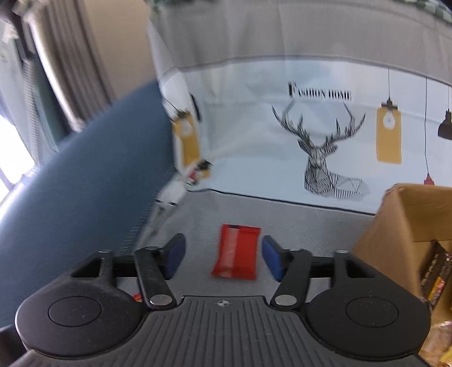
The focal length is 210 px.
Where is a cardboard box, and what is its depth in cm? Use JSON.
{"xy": [404, 213], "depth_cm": 13.5}
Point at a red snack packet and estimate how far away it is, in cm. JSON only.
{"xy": [236, 261], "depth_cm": 26.6}
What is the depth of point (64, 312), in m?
0.040
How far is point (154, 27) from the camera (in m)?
0.332
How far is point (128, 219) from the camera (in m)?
0.281
